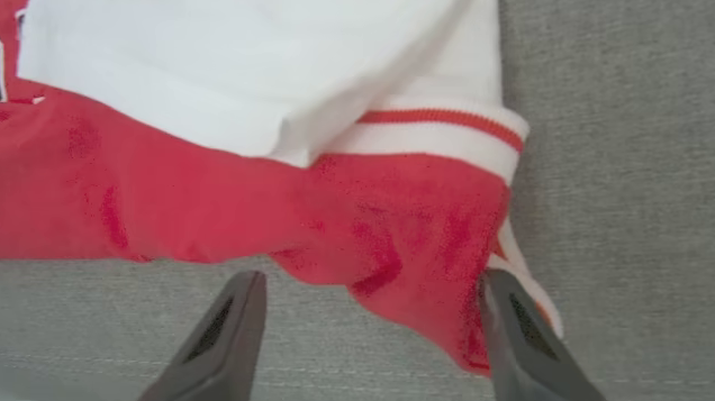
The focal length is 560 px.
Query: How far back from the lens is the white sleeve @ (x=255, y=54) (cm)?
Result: 14.1
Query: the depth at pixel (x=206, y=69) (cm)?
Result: 14.4
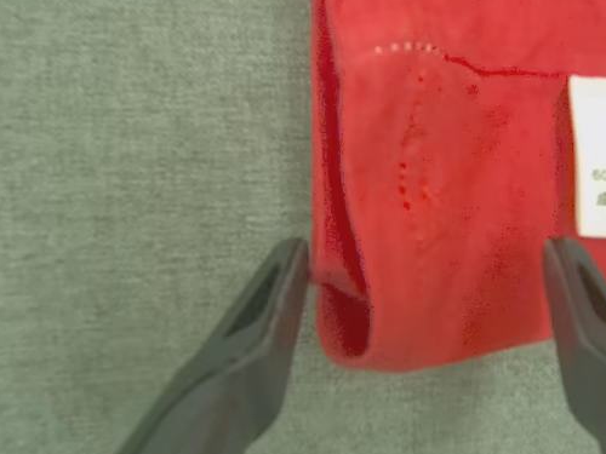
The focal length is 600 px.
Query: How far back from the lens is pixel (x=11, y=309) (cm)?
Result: 10.9
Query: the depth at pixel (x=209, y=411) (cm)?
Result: 7.5
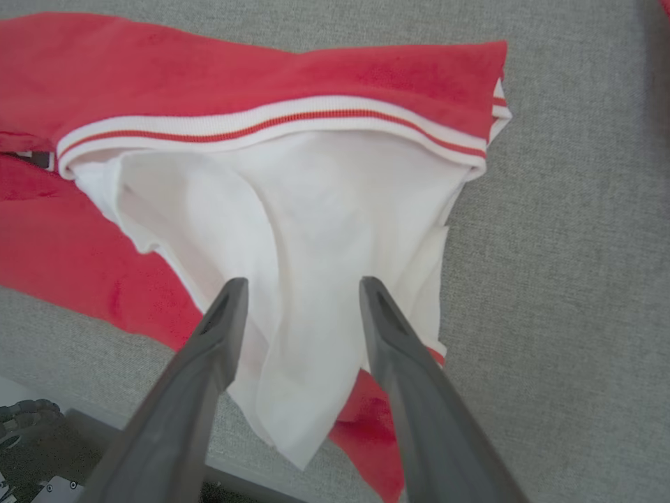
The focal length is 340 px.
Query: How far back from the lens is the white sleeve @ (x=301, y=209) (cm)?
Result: 11.6
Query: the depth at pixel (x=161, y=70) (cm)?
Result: 14.1
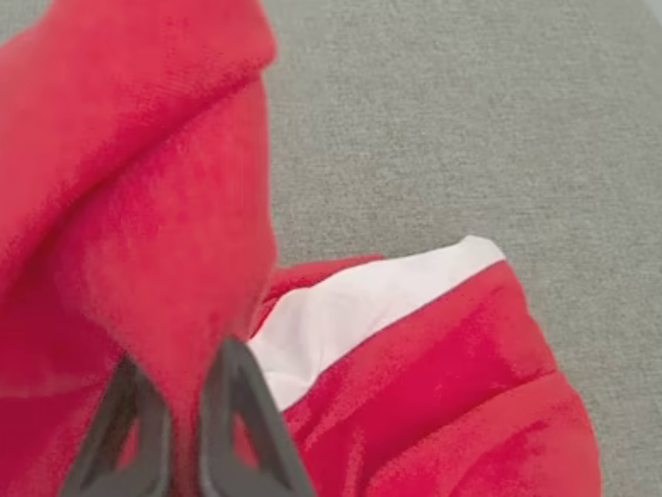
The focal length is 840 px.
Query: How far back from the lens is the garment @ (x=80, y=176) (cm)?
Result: 9.4
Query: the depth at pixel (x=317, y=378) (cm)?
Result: 24.7
